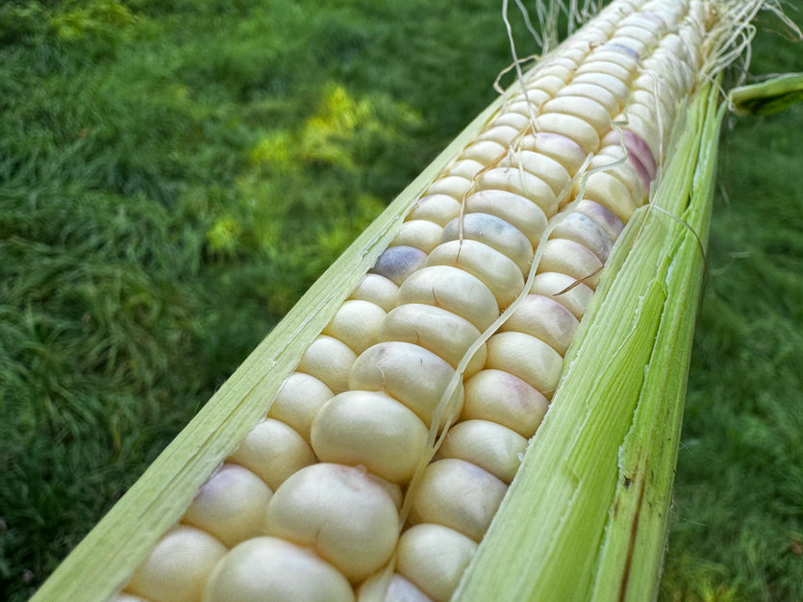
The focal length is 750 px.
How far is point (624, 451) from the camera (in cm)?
7.8
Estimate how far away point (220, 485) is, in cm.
6.8
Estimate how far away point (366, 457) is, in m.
0.068
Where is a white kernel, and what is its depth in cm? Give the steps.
Pixel: (337, 517)
Edge pixels: (277, 489), (394, 544)
Size in the image = √((394 - 277)² + (544 - 489)²) = 129 px
Actual size ≈ 1.1 cm
Distance = focal length · actual size / size in the image = 750 · 1.1 / 129 = 6.4 cm
